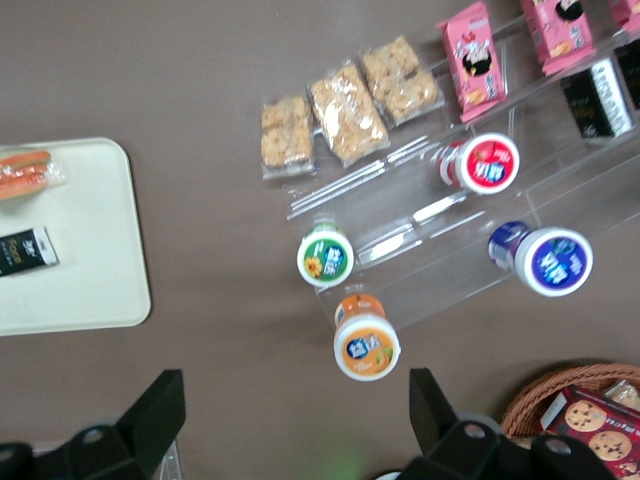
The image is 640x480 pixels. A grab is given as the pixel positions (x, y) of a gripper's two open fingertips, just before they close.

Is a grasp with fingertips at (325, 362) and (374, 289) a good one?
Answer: Yes

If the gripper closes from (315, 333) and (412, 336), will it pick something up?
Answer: Yes

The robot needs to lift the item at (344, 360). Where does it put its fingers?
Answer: [[323, 344], [405, 328]]

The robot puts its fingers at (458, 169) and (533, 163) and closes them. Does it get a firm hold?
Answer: No

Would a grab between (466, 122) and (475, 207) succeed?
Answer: Yes

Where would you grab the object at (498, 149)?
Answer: [[476, 126], [479, 202]]

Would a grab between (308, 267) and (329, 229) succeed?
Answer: No

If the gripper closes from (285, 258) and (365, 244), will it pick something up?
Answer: Yes

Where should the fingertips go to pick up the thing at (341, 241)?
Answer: [[289, 250], [360, 256]]

